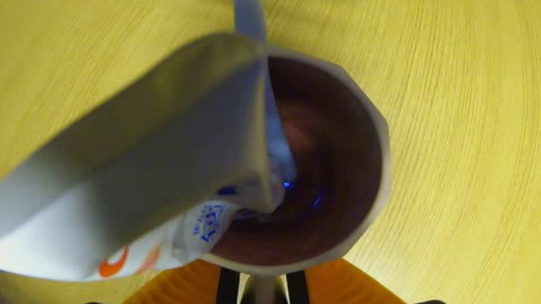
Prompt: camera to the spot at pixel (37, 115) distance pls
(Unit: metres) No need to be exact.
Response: 0.23

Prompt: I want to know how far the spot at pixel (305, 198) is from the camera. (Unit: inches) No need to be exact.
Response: 5

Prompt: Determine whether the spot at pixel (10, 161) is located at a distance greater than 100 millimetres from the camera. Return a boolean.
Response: True

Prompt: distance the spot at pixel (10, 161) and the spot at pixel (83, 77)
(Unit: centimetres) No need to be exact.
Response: 13

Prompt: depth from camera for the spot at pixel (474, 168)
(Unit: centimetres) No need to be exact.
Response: 22

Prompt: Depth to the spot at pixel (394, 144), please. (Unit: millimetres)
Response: 221

